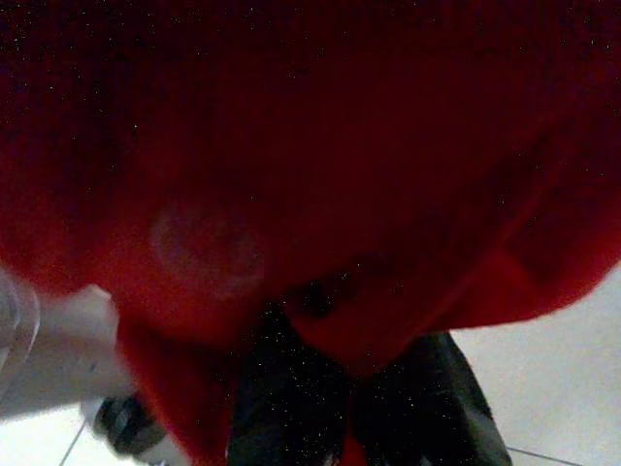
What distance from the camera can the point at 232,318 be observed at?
7.2 cm

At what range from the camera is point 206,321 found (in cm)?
7.2

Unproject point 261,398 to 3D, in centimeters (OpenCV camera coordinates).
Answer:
(-0.7, 2.6, 5.9)

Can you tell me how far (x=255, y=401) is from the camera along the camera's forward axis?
59mm

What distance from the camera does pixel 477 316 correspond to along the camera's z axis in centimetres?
6.1

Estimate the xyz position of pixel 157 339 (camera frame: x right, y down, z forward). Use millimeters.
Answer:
(-30, 22, 78)

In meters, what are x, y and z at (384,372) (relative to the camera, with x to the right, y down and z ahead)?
(0.011, 0.022, 0.060)

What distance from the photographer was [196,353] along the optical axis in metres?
0.081

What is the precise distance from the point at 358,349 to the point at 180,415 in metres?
0.045

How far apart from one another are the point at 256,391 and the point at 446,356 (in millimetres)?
30

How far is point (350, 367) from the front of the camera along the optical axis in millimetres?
61

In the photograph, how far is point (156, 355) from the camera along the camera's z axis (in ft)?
0.257

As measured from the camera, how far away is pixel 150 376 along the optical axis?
7.9cm

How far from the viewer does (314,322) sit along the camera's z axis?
62 mm
